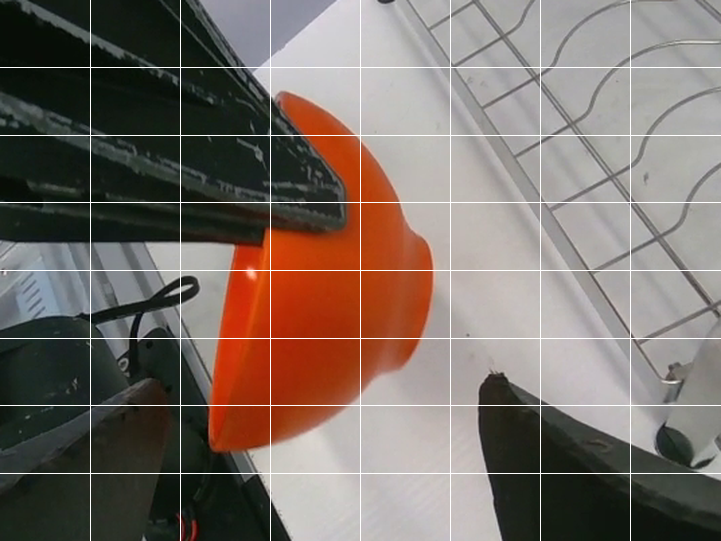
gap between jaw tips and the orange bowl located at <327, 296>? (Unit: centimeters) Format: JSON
{"estimate_cm": 2.5}

